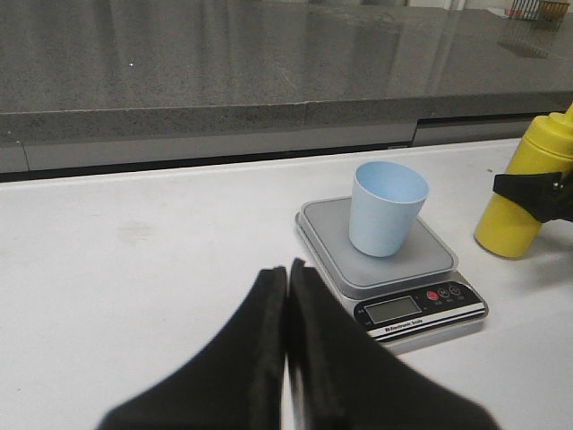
If the robot picked up the scale at 408,297, it would carry it to the bottle at 506,230 by moving it to the right in the frame.
The horizontal direction the bottle at 506,230 must move in the image to reach the cup at 379,215 is left.
The scale at 408,297 is the target; the vertical direction the cup at 379,215 needs to travel in the image is down.
